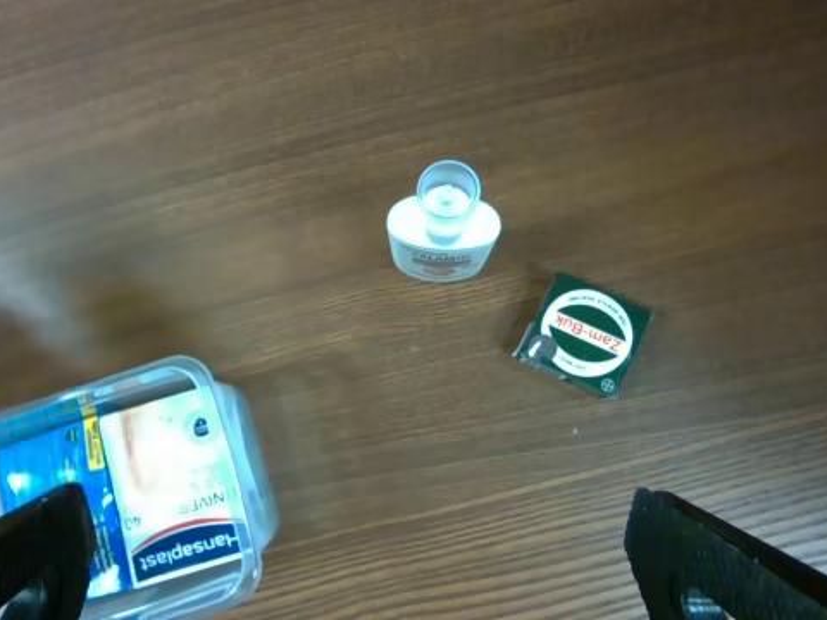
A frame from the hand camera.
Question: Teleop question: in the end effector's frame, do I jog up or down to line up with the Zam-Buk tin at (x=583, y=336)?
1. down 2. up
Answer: 1. down

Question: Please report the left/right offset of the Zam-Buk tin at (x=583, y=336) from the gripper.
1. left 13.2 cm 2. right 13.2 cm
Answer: 2. right 13.2 cm

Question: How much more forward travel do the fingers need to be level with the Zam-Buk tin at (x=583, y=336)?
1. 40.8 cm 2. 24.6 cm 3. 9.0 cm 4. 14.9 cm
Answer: 2. 24.6 cm

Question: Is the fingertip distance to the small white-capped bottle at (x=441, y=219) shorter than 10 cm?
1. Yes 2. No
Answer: 2. No

